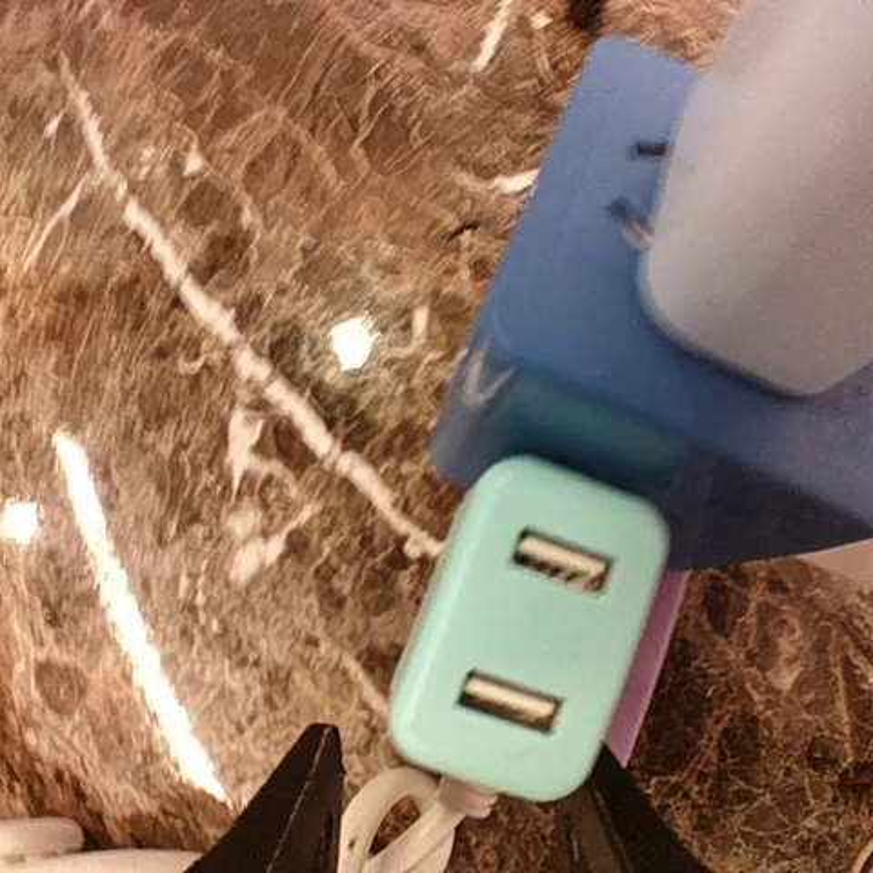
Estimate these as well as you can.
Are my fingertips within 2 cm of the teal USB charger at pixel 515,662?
no
